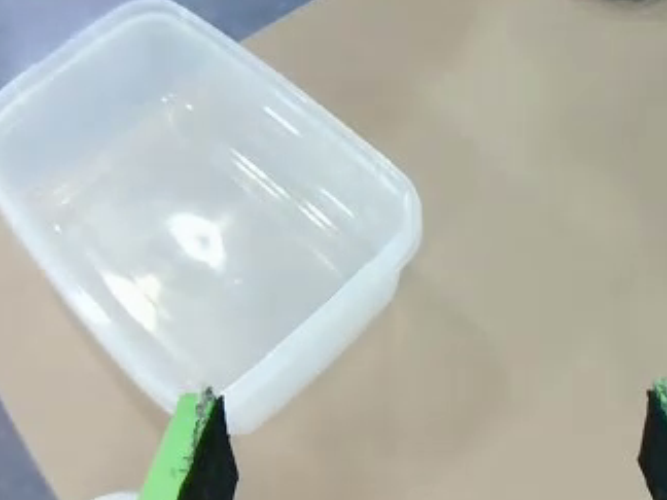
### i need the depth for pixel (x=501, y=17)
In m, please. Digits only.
0.703

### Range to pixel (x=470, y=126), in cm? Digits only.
63.6

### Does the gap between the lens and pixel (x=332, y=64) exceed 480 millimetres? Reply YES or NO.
YES.

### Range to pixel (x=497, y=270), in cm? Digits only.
56.4

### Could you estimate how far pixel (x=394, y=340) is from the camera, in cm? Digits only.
54.3

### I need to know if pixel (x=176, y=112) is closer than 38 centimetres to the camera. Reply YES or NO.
NO.

